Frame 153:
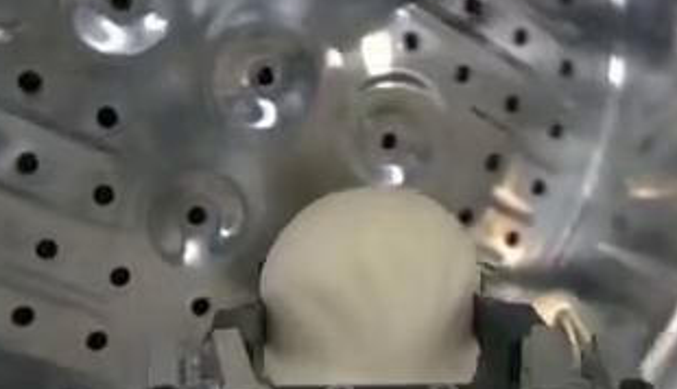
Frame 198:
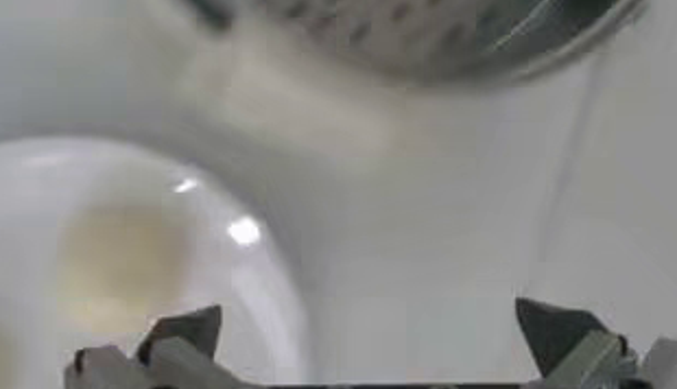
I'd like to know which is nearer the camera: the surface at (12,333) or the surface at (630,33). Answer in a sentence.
From the camera's viewpoint, the closer of the surface at (12,333) and the surface at (630,33) is the surface at (12,333).
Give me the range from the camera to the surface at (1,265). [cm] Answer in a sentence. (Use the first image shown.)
From where the picture was taken, the surface at (1,265) is about 22.2 centimetres away.
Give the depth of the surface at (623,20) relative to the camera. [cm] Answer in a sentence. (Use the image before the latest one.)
The distance from the camera to the surface at (623,20) is 26.9 centimetres.
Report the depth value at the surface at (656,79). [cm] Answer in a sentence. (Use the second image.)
From the lens, the surface at (656,79) is about 61.4 centimetres away.
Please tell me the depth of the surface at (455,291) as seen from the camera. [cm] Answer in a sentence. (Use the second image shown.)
From the look of it, the surface at (455,291) is 56.9 centimetres from the camera.
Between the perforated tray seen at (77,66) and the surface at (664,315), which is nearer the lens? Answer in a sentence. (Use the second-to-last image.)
Comparing how far the surface at (664,315) and the perforated tray seen at (77,66) are from the camera, the nearer is the perforated tray seen at (77,66).
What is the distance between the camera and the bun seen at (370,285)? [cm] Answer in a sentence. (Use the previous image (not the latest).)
Relative to the camera, the bun seen at (370,285) sits at a depth of 22.8 centimetres.
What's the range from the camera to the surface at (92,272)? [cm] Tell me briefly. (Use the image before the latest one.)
The scene depth at the surface at (92,272) is 23.2 centimetres.
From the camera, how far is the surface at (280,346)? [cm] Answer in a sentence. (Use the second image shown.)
The image puts the surface at (280,346) at a depth of 50.0 centimetres.
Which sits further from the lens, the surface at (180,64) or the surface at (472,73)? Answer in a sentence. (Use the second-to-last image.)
Comparing the surface at (180,64) and the surface at (472,73), the more distant object is the surface at (472,73).
